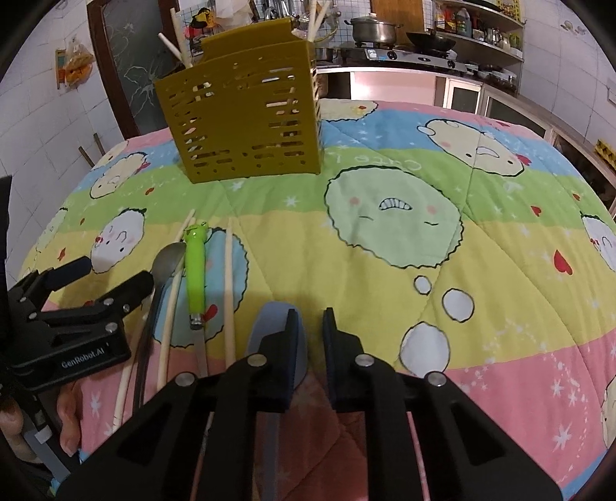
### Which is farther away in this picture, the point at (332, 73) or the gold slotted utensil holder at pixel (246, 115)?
the point at (332, 73)

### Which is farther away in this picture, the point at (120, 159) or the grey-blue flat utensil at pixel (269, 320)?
the point at (120, 159)

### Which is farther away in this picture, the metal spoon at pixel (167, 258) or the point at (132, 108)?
the point at (132, 108)

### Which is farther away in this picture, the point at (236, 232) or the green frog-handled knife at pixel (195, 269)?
the point at (236, 232)

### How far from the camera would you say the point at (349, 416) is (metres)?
0.092 metres

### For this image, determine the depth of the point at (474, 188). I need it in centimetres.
17.9 centimetres

